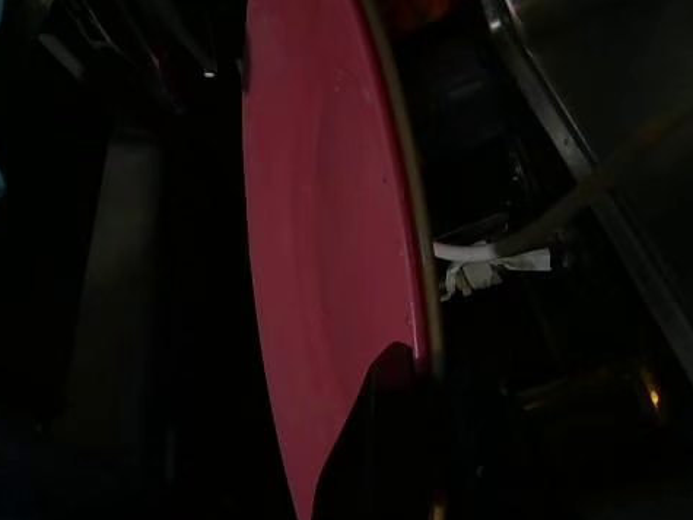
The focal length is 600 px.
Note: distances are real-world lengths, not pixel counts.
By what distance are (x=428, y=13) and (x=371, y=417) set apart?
2.334 ft

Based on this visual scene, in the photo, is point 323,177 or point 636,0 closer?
point 323,177

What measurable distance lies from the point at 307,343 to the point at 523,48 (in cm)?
49.7

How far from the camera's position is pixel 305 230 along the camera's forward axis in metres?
0.208

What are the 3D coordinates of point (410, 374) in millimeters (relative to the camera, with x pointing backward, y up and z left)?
(-89, -17, -10)

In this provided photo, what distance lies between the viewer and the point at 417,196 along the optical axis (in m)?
0.092

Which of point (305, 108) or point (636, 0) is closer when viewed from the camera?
point (305, 108)

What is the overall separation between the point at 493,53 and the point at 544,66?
0.238 ft

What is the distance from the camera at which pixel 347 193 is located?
0.162 meters

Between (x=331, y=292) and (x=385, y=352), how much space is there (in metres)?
0.094

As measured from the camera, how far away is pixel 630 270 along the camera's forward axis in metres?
0.436

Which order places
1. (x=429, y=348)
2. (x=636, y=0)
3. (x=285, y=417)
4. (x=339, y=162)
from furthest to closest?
(x=636, y=0) > (x=285, y=417) > (x=339, y=162) > (x=429, y=348)

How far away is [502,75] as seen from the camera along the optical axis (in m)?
0.643

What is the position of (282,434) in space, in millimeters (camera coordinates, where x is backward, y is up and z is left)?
(-248, -72, 26)

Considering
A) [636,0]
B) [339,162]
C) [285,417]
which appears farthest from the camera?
[636,0]

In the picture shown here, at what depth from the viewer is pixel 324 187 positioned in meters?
0.183

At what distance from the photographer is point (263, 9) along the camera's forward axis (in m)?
0.188

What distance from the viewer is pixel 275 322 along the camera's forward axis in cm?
25.0

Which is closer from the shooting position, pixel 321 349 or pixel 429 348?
pixel 429 348

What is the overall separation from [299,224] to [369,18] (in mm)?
118

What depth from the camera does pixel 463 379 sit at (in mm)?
87

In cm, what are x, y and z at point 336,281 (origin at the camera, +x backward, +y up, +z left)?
(-18.4, -0.7, 0.3)

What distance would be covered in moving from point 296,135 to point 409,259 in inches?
4.59
